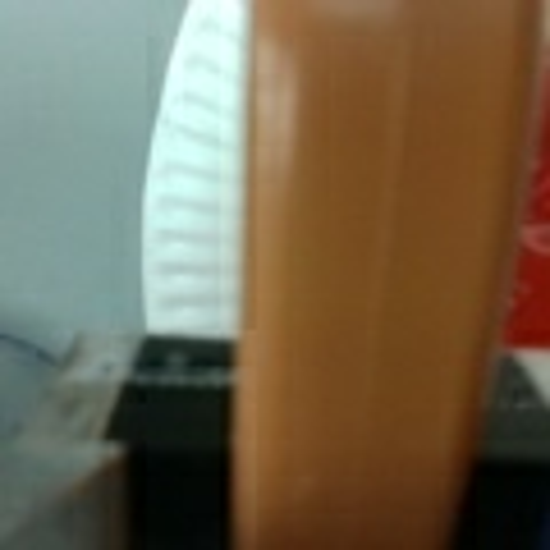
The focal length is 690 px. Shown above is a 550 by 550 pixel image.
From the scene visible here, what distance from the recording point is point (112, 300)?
9.36 inches

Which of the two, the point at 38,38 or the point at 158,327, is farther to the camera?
the point at 38,38

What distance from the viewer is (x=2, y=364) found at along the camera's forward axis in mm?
269

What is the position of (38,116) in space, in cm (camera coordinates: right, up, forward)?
(-9.3, 6.5, 25.2)

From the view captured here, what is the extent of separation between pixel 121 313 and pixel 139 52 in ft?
0.28

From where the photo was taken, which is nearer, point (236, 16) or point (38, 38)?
point (236, 16)

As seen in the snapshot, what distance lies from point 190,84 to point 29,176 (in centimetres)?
10.9

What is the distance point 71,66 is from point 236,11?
0.10 m

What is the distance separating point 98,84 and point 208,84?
0.246 ft

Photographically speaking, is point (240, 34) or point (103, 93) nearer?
point (240, 34)

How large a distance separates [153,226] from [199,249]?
1.4cm

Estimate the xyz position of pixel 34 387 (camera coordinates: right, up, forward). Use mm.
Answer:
(-98, -34, 262)

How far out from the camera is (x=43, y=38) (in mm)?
247

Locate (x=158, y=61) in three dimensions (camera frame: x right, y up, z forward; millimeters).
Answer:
(-43, 73, 216)

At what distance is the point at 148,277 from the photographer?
0.19 meters

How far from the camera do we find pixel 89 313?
0.803 feet

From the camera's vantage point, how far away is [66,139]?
0.24 m

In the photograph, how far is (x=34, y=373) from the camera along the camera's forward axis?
261 millimetres

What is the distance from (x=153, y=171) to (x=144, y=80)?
0.167 ft

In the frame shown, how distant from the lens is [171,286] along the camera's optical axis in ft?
0.62

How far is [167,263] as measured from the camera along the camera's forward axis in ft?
0.62
